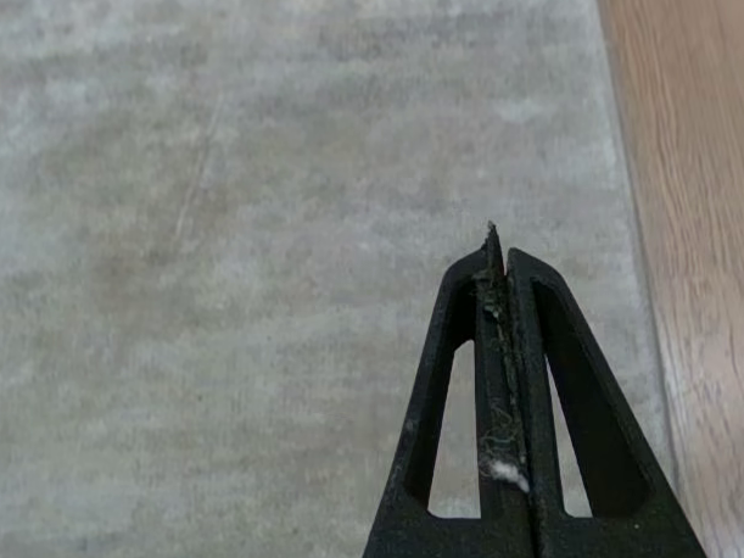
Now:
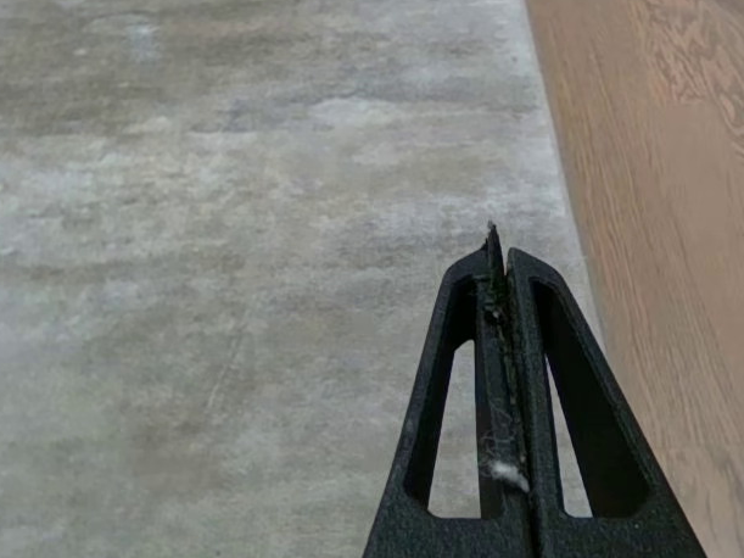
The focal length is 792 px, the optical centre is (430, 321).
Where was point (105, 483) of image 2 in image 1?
[71, 321]
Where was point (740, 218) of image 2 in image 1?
out of view
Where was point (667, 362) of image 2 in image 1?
[696, 174]
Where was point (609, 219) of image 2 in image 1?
out of view
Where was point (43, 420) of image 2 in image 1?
out of view
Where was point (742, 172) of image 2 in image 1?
out of view
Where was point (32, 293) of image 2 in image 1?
out of view
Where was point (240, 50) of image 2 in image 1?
out of view
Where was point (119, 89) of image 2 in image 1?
out of view
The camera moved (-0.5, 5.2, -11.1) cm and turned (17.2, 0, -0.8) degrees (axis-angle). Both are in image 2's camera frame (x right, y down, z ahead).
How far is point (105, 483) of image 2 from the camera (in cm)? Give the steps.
Match in image 1: (71, 321)
Lens distortion: small
With the camera's turn undone = (71, 321) rotated by (-17.2, 0, 0.8) degrees = (53, 561)
Disparity in y = 561 - 483 = 78 px
Pixels from centre = 561 - 321 = 240 px
Depth = (focal length * move down - pixels from centre * move ahead) / disparity = (792 * 5.2 - 240 * (-11.1)) / 78 = (4118.4 - (-2664)) / 78 = 6782.4 / 78 = 87.0 cm
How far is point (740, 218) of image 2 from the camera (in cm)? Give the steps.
Match in image 1: out of view, so can't triangulate
Depth by eye ~ 110.7 cm
